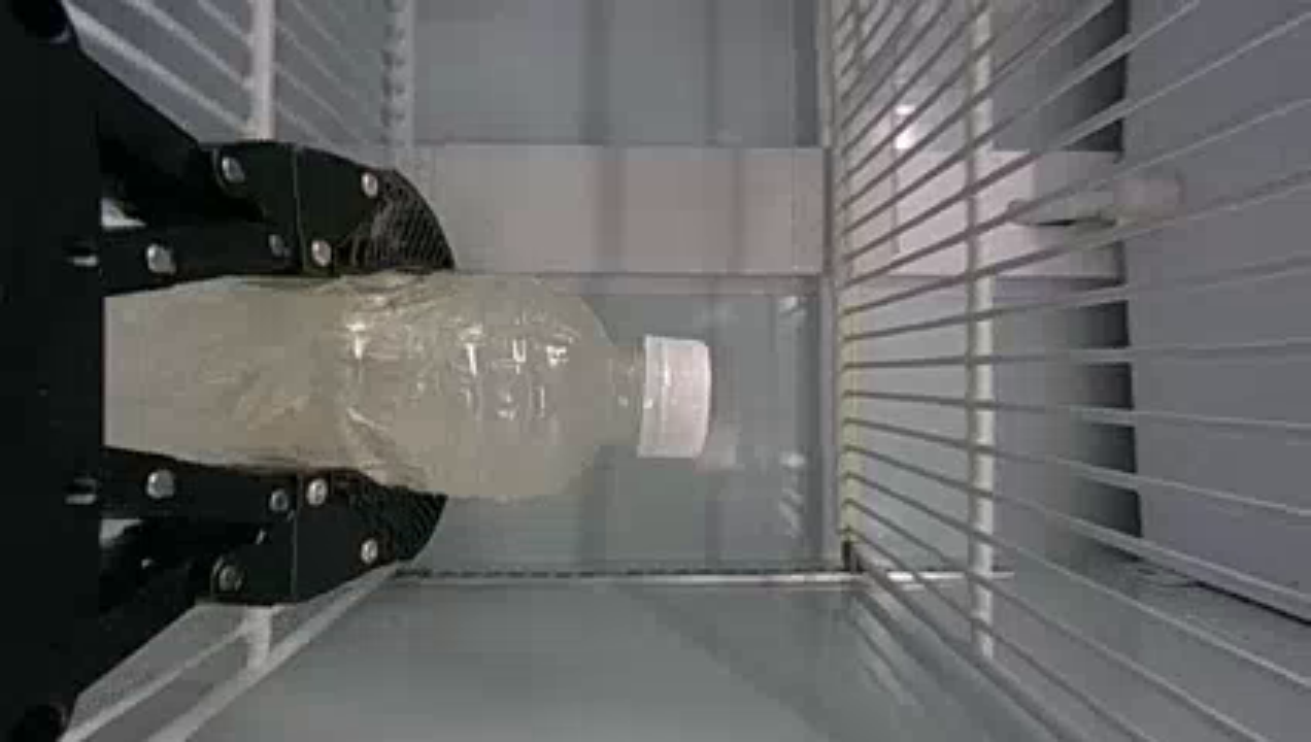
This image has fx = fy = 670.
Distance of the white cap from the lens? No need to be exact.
approximately 16 centimetres
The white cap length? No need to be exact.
approximately 3 centimetres
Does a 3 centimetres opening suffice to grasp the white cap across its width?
yes
